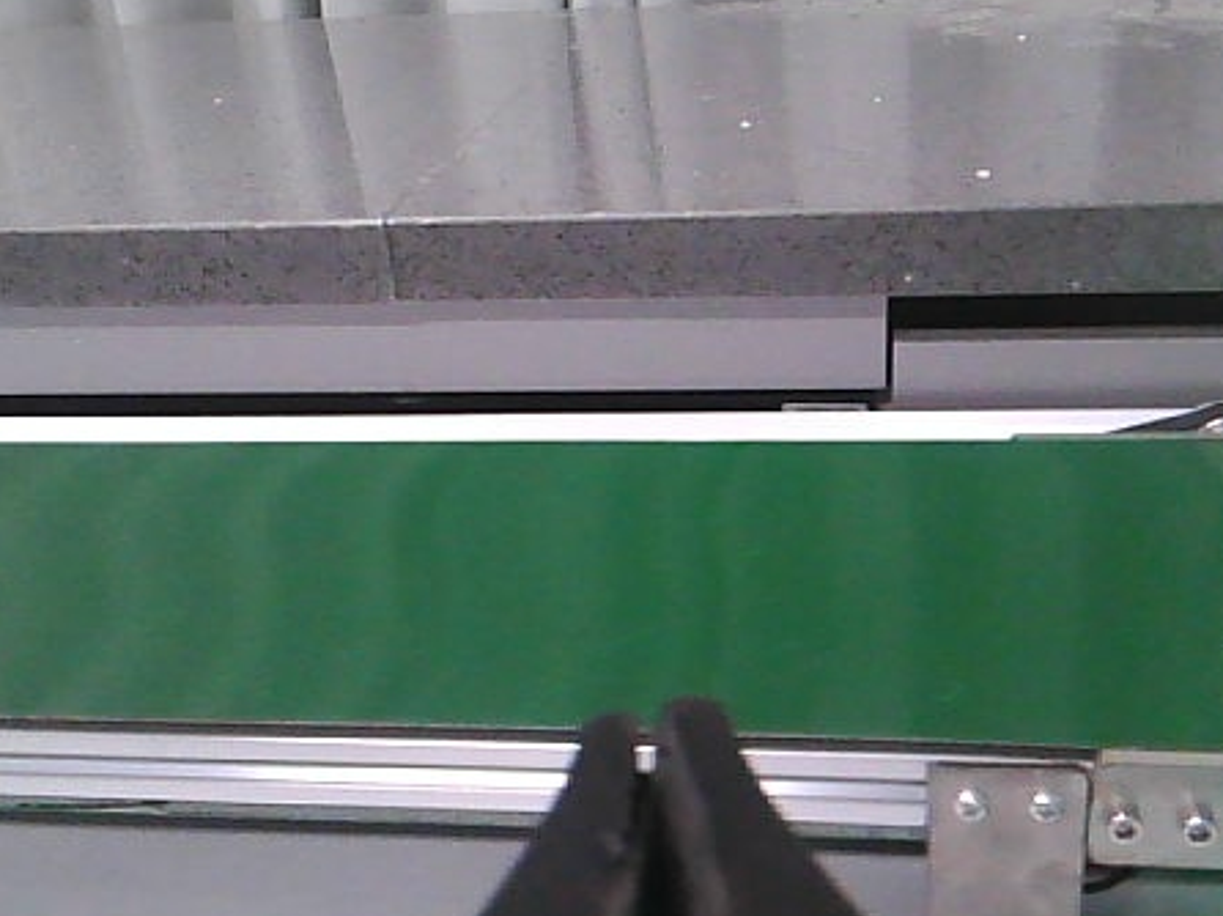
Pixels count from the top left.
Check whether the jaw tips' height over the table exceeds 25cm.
No
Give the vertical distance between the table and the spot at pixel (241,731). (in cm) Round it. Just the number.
7
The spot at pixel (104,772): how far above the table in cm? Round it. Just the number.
6
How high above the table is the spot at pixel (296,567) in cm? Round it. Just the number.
7
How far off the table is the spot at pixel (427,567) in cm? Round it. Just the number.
7
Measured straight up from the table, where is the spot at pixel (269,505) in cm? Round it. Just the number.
7
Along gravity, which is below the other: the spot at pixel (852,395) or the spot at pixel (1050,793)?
spot at pixel (852,395)
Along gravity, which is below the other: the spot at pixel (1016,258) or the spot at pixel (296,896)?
spot at pixel (296,896)
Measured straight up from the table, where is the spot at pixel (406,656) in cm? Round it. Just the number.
7
